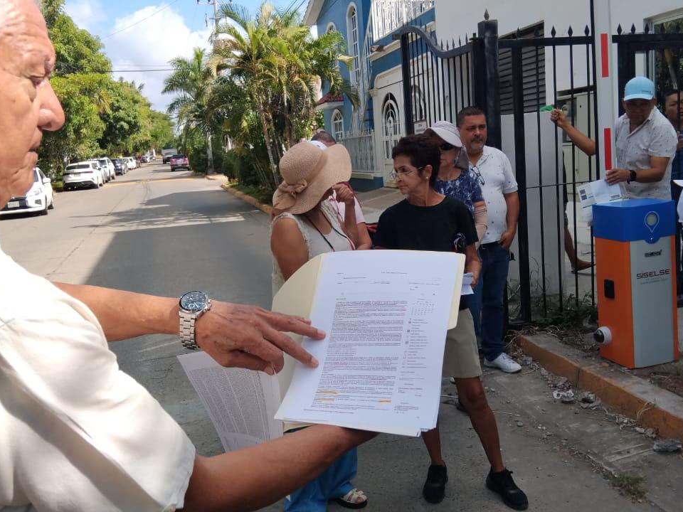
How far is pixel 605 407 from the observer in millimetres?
4119

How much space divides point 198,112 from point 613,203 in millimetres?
19798

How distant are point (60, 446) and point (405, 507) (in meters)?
2.72

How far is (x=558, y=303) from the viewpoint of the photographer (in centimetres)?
577

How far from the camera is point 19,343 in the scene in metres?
0.79

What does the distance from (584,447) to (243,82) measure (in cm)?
1457

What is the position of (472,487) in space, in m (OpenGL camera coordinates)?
(0.70, -1.24, -3.39)

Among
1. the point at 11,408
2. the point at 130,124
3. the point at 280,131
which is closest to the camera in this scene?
the point at 11,408

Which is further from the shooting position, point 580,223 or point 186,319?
point 580,223

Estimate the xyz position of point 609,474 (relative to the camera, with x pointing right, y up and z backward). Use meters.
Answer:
(1.41, -1.15, -3.34)

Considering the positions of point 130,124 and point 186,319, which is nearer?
point 186,319

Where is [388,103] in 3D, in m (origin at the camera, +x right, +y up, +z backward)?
(1.35, 4.37, -18.18)

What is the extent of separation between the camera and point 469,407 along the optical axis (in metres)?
3.24

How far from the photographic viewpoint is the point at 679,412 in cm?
360

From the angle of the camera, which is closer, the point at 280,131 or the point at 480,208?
the point at 480,208

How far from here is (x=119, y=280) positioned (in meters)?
9.21

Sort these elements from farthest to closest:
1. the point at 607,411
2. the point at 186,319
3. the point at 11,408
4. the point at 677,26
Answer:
the point at 677,26 > the point at 607,411 > the point at 186,319 > the point at 11,408

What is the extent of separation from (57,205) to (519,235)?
22.9 metres

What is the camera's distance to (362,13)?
19.5 meters

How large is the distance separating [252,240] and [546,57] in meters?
6.25

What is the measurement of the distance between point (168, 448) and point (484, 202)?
158 inches

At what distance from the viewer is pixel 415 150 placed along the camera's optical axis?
3.69 m

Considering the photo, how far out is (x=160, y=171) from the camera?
62.0m
